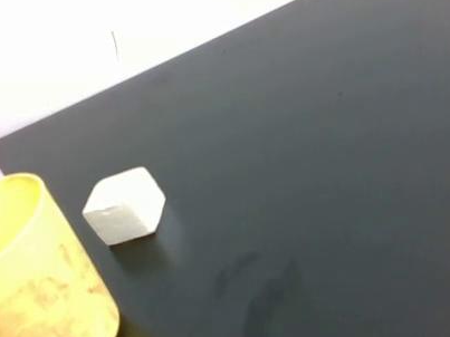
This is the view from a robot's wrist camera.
[request] In the image, which direction should the white block at (124, 205) be nudged to increase its distance from the yellow cup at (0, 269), left or right?
A. left
B. right
[reply] B.
[request] Which way should I slide the picture under the crop box to centre the white block at (124, 205), left or right?
A. left
B. right
[reply] B.
[request] If a banner gradually covered the image from the bottom up, which of the white block at (124, 205) or the yellow cup would be hidden first?
A. the yellow cup
B. the white block
[reply] A.
